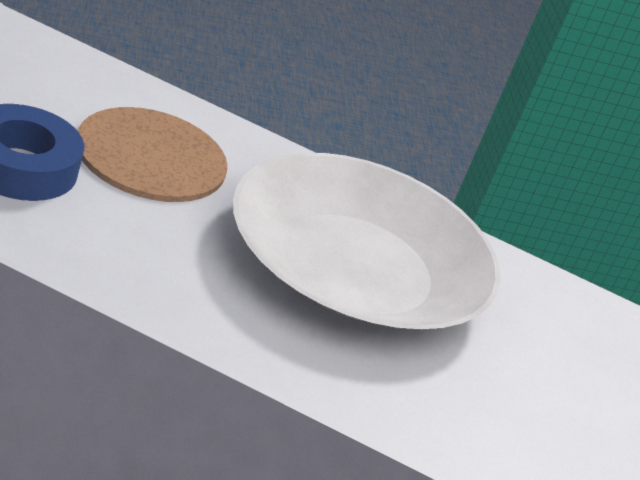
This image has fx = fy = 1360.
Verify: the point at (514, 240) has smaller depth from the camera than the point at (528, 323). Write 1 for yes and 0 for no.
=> 0
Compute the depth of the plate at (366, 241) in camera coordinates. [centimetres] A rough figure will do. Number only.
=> 77
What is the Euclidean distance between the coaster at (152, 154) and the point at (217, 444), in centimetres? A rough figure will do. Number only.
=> 19
